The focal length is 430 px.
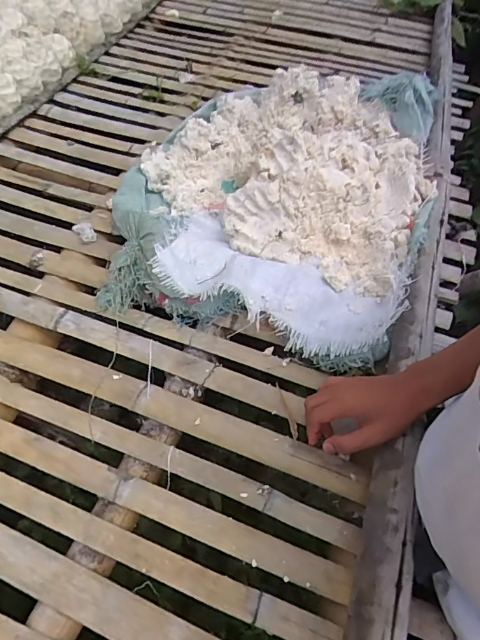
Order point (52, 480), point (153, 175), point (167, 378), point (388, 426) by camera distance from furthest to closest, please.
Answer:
point (153, 175)
point (167, 378)
point (52, 480)
point (388, 426)

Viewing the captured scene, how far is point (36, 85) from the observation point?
108.3 centimetres

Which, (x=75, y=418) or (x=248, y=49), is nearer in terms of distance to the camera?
(x=75, y=418)

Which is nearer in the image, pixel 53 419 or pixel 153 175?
pixel 53 419

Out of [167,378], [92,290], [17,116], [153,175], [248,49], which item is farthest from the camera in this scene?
[248,49]

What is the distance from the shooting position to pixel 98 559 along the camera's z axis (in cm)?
51.5

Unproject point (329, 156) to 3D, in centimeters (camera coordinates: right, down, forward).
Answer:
(16.8, -30.5, 80.7)

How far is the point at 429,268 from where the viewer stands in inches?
27.09

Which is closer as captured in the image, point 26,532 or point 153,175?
point 26,532

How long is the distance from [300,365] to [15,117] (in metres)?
0.92

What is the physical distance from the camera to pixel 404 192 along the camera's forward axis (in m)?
0.78

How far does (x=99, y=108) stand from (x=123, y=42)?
36.1 centimetres

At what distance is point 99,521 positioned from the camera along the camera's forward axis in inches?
20.92

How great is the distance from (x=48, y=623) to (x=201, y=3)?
5.849 ft

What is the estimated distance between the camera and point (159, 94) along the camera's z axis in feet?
3.74

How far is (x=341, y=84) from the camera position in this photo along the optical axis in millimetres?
911

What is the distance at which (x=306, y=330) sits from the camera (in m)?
0.66

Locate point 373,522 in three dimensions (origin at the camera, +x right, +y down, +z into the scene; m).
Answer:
(0.147, 0.223, 0.476)

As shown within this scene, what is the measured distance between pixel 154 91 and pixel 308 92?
458 mm

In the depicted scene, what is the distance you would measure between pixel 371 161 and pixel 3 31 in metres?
1.04

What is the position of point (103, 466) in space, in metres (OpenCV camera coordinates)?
(-0.179, 0.191, 0.564)

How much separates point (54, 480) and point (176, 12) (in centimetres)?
157.3

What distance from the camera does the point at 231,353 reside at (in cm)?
67.5
